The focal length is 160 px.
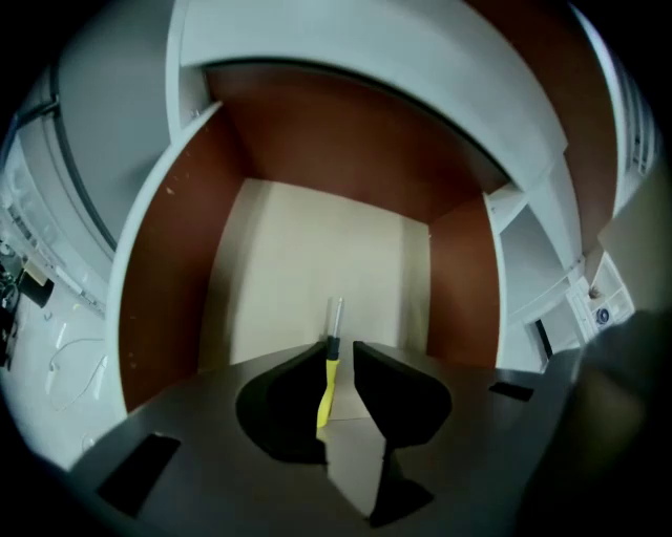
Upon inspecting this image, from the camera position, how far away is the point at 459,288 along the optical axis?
0.161 m

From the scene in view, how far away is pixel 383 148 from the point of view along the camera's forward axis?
0.123m

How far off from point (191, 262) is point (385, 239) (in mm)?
213

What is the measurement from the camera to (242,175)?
0.513 feet

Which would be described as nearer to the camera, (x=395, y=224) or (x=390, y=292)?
(x=390, y=292)

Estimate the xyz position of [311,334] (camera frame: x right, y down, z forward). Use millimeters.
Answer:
(-26, 70, 155)

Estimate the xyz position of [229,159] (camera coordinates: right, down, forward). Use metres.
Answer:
(-0.105, -0.106, 0.121)

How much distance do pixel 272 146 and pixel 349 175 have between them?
0.283 ft

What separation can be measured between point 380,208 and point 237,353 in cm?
24.7

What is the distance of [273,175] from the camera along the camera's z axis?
0.553 feet

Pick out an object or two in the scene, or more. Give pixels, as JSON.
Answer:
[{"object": "open drawer", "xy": [168, 283]}, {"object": "yellow screwdriver", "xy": [331, 369]}]

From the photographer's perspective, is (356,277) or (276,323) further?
(356,277)

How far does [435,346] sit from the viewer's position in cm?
17.5

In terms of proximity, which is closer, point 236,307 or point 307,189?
point 236,307

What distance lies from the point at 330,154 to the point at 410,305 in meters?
0.199

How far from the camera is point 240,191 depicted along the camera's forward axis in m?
0.164

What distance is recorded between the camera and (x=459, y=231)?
171 millimetres

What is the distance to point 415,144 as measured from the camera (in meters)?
0.110
